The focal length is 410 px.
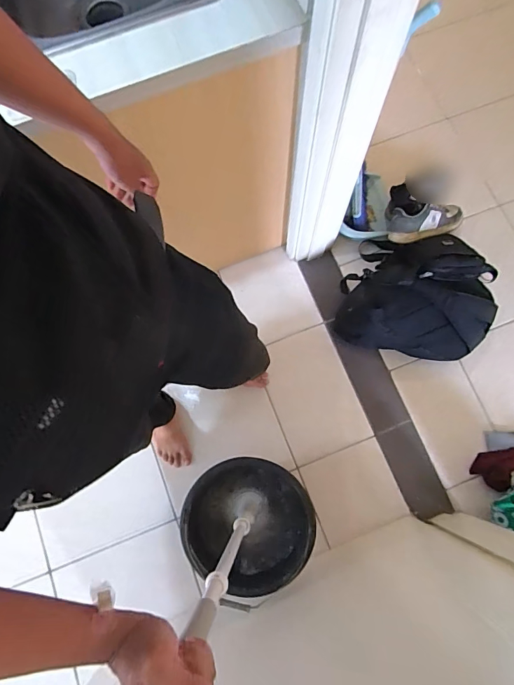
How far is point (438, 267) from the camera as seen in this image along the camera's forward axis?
1235 millimetres

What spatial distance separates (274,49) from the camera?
701mm

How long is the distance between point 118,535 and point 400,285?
1115 mm

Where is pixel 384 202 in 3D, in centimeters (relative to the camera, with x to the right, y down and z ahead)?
(44.4, -48.8, 144.3)

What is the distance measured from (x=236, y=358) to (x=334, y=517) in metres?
0.810

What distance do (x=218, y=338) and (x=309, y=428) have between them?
2.640 ft

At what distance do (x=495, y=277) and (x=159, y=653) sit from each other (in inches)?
54.11

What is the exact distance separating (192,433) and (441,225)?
3.419 ft

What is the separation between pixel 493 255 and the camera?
144.4 cm

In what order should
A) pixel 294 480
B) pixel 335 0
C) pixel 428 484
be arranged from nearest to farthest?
pixel 335 0 → pixel 294 480 → pixel 428 484

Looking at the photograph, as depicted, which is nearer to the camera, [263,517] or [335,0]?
[335,0]

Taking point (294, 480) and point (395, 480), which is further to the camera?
point (395, 480)

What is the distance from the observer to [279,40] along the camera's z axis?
27.02 inches

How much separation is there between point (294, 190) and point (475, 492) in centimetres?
103.3

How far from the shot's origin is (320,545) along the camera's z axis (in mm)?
1218

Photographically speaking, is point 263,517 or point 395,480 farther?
point 395,480

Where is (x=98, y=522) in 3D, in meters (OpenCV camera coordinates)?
(-0.462, 0.524, 1.204)

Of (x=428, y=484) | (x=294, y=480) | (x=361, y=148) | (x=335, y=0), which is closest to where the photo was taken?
(x=335, y=0)

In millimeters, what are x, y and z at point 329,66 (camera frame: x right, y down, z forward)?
(127, -484, 726)

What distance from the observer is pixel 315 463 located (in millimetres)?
1283

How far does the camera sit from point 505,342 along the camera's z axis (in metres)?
1.351

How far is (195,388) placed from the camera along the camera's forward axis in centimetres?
131.4

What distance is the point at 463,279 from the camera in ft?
4.130
